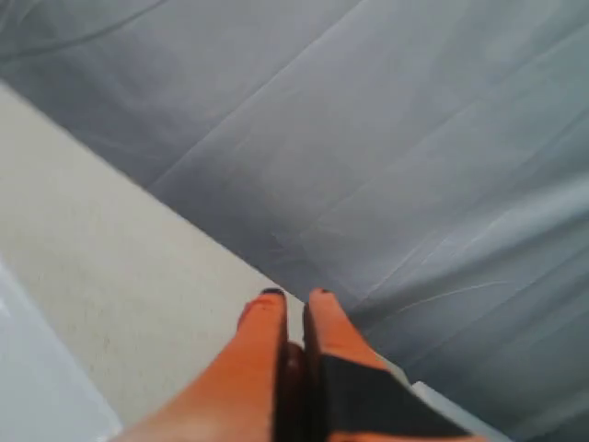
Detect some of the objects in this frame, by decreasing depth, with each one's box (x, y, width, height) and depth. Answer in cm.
- white object: [412, 381, 99, 61]; 88.5 cm
- gray fabric curtain: [0, 0, 589, 442]; 73.4 cm
- white object: [0, 262, 121, 180]; 26.8 cm

